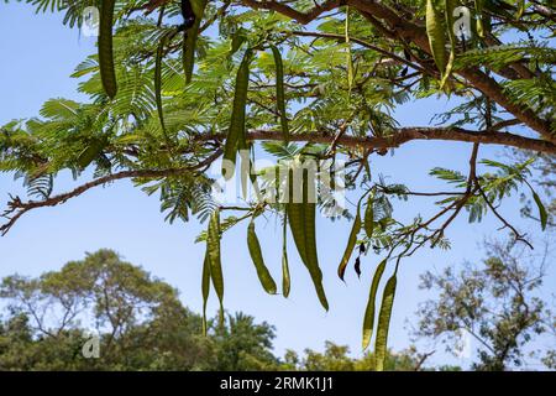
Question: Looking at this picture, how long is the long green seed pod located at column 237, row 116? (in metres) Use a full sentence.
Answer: Measured along its longest side, the long green seed pod located at column 237, row 116 is about 0.35 m.

